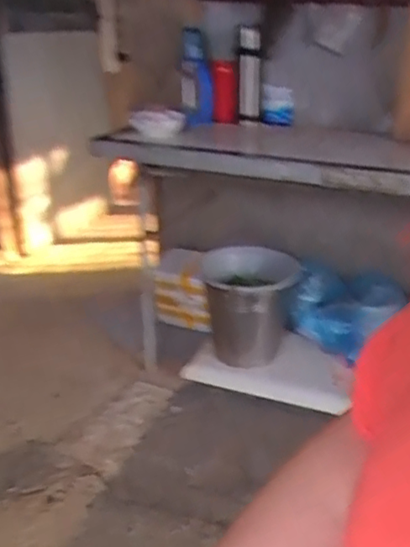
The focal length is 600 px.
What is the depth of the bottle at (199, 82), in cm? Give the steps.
Endpoints: (197, 27), (197, 125)
Physical size ≈ 26.7 cm
Apparent size = 125 − 27 = 98 px
Depth = focal length × physical size ÷ apparent size = 600 × 26.7 ÷ 98 = 163.5 cm
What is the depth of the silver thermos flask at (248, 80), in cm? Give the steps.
Endpoints: (250, 26), (249, 122)
Physical size ≈ 27.7 cm
Apparent size = √((250 − 249)² + (122 − 26)²) = 96 px
Depth = focal length × physical size ÷ apparent size = 600 × 27.7 ÷ 96 = 173.1 cm
